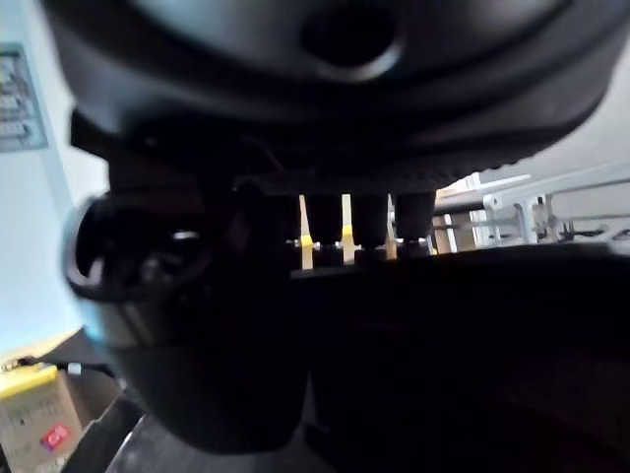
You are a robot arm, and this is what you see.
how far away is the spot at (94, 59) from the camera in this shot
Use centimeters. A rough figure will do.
I'd estimate 5 centimeters.
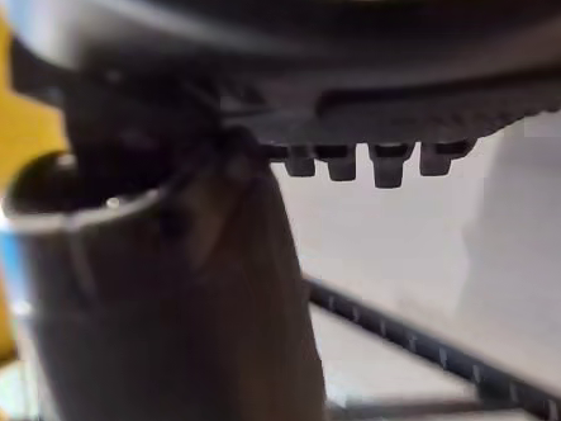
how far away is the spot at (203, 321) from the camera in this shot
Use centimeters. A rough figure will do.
I'd estimate 6 centimeters.
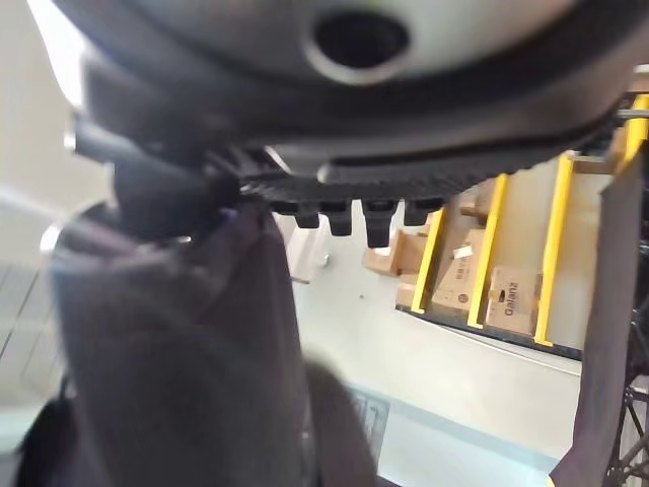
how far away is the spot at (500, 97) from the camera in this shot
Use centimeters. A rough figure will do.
I'd estimate 5 centimeters.
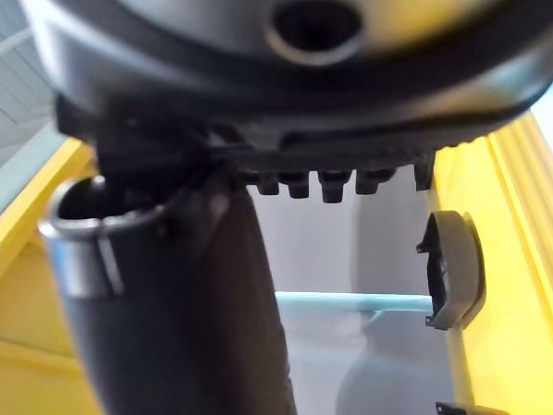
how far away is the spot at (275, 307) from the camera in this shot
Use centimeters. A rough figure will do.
I'd estimate 8 centimeters.
